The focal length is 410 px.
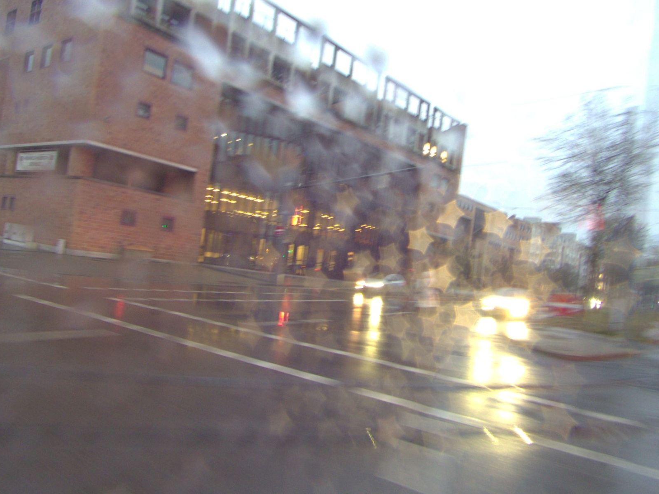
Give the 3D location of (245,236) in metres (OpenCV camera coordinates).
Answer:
(-6.16, -0.76, 30.04)

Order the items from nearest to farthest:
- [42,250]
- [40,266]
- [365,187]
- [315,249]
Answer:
[40,266] → [42,250] → [365,187] → [315,249]

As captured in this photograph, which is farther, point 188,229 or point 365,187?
point 365,187

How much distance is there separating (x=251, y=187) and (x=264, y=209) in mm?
1805

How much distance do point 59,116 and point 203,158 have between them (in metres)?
8.83

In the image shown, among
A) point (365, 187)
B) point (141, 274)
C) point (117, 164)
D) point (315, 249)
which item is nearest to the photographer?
point (141, 274)

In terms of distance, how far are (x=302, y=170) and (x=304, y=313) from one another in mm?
20634

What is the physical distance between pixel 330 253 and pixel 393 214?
9113mm

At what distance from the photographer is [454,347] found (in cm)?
944

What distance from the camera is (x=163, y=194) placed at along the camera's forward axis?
2968 cm

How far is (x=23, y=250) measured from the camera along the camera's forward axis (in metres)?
24.9

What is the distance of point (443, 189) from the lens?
5115cm

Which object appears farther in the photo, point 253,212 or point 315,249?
point 315,249

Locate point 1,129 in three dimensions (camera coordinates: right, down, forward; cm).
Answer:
(-2578, -894, 3260)

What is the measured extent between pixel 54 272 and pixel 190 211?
1288 cm

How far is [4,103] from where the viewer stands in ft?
107

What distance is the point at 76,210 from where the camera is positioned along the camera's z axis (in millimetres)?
23881

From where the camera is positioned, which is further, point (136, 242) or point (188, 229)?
point (188, 229)

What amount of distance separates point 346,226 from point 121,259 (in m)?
16.7

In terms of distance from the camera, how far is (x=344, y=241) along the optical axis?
33.7m

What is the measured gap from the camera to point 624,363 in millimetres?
9318

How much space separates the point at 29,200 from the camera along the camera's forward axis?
27.1 meters

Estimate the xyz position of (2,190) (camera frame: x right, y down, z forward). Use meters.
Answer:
(-23.35, -3.88, 29.46)
